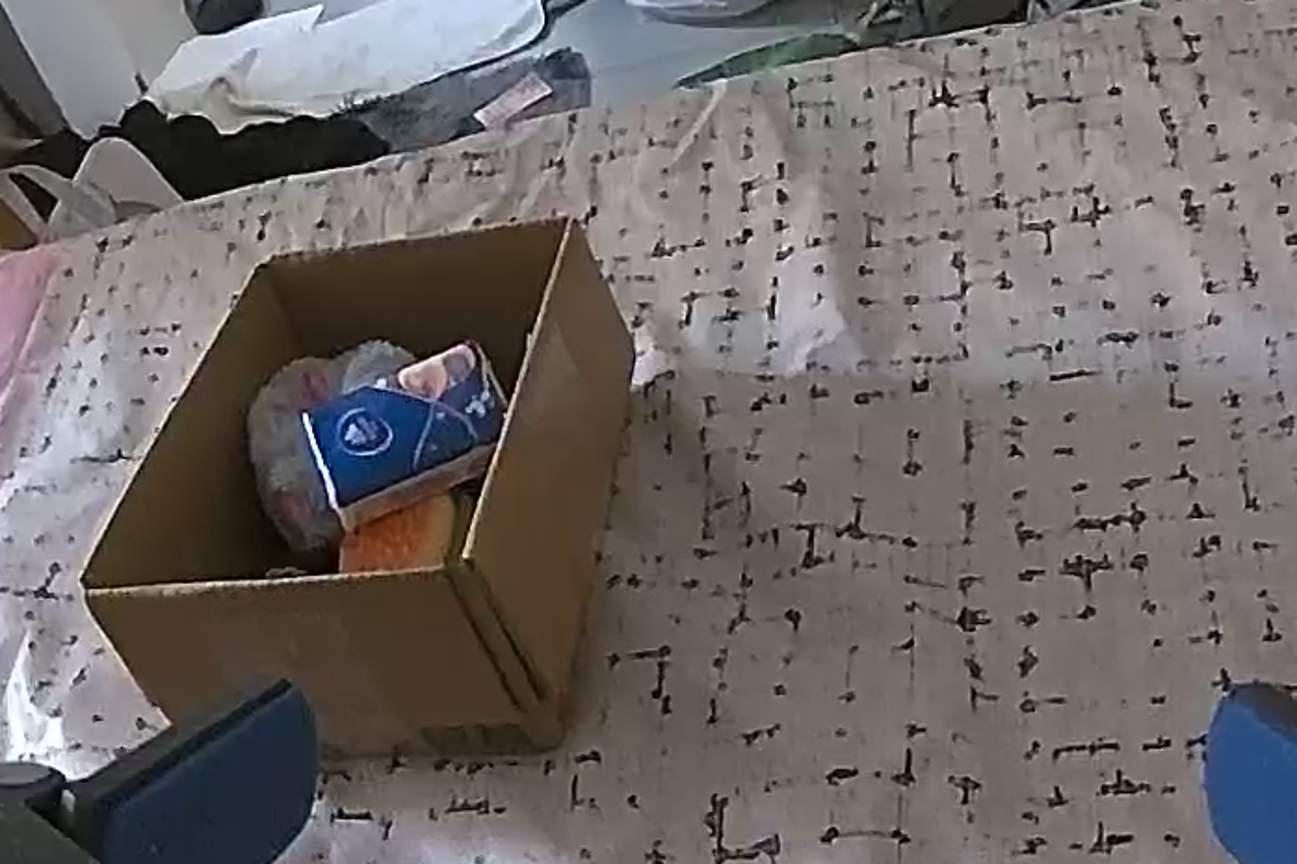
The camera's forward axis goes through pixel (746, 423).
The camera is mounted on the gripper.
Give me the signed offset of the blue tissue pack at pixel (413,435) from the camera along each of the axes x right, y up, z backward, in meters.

(-0.123, -0.028, -0.491)

